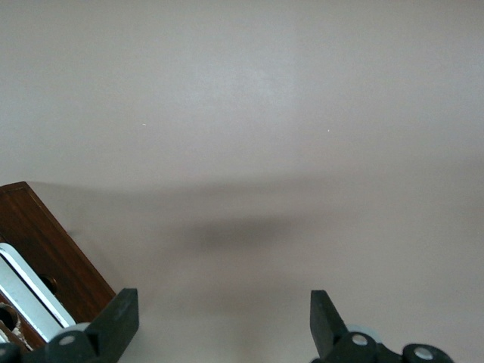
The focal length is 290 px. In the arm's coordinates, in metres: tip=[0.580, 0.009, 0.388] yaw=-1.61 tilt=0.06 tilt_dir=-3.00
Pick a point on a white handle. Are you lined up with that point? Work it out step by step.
White handle: at (26, 291)
Where the gripper would land: (234, 166)
Offset right in the picture ≈ -0.289 m
Offset up in the picture ≈ -0.142 m
Picture right, in the arm's axes = (cos(yaw), sin(yaw)) = (cos(-1.61), sin(-1.61)) = (-0.039, -0.999)
Picture up, in the arm's axes = (-sin(yaw), cos(yaw)) = (0.999, -0.039)
Move = offset right × picture right + offset up × picture up = -0.289 × (-0.039, -0.999) + (-0.142) × (0.999, -0.039) = (-0.131, 0.294) m
New position = tip + move = (0.580, 0.009) + (-0.131, 0.294) = (0.449, 0.303) m
Length of the move = √((-0.131)² + 0.294²) = 0.322 m
Lined up (within 0.02 m)? 0.322 ≥ 0.02, so no
